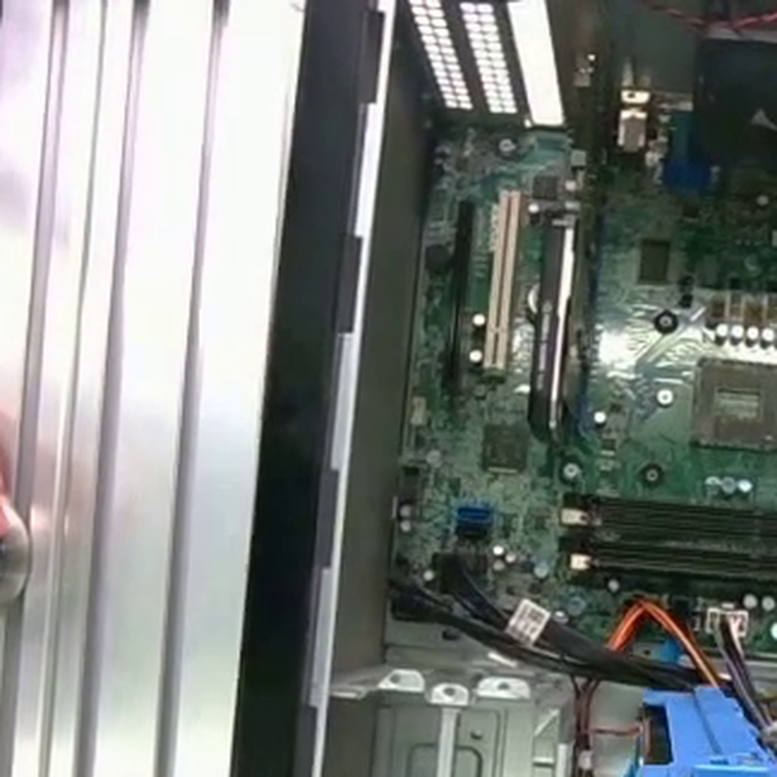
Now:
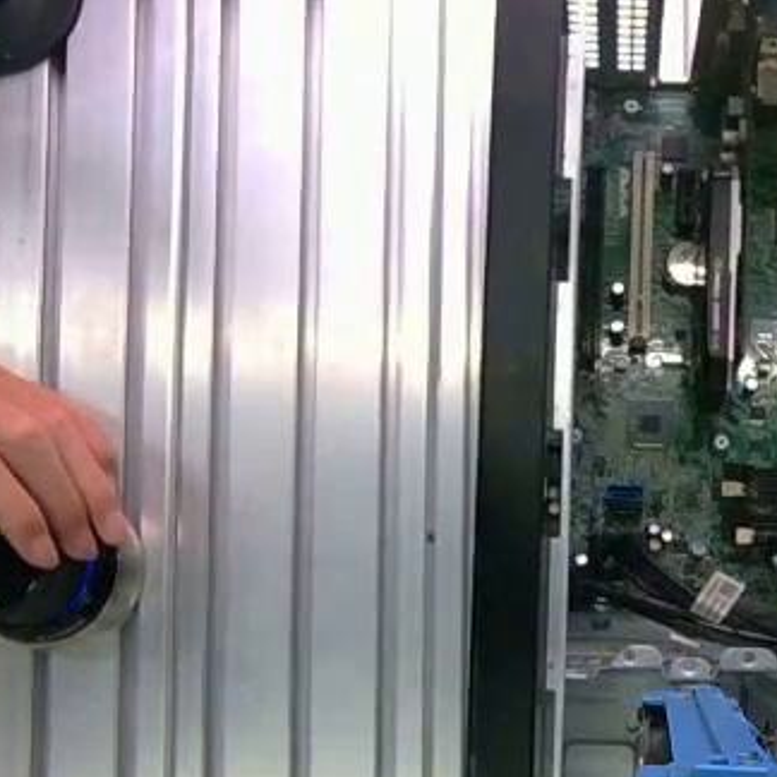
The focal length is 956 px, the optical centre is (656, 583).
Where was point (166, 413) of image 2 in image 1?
[60, 411]
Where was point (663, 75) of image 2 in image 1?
[536, 118]
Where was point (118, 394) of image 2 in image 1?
[14, 392]
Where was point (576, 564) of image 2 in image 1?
[410, 580]
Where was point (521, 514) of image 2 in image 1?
[292, 546]
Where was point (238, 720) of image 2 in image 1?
[111, 705]
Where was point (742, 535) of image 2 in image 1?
[577, 562]
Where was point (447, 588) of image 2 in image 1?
hidden
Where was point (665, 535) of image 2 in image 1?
[509, 557]
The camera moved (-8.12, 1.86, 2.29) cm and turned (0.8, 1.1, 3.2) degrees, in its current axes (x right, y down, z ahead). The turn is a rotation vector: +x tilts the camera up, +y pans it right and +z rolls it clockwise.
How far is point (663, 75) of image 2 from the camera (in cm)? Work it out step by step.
Match in image 1: (536, 118)
Lens distortion: small
Corrected for the turn = (536, 118) rotated by (-0.8, -1.1, -3.2) degrees = (493, 141)
Shift in x = 493 − 663 = -170 px
Pixels from centre = 493 − 656 = -163 px
Depth = (focal length × move right − pixels from centre × move ahead) ÷ shift = (956 × (-8.12) − (-163) × 2.29) ÷ (-170) = (-7762.72 − (-373.27)) ÷ (-170) = -7389.45 ÷ (-170) = 43.5 cm
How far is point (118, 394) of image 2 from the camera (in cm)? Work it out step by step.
Match in image 1: (14, 392)
Lens distortion: too large to triangulate
Depth ≈ 44.3 cm
